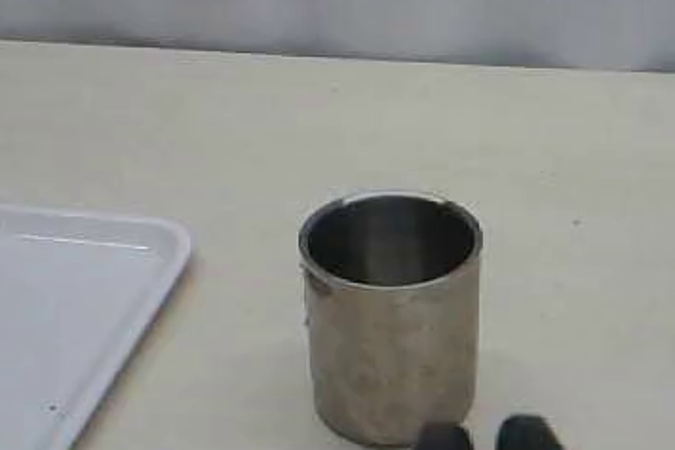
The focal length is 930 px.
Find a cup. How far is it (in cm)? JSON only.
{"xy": [392, 319], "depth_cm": 33.8}
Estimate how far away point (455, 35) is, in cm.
70.3
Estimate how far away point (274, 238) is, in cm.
50.6
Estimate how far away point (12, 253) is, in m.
0.483
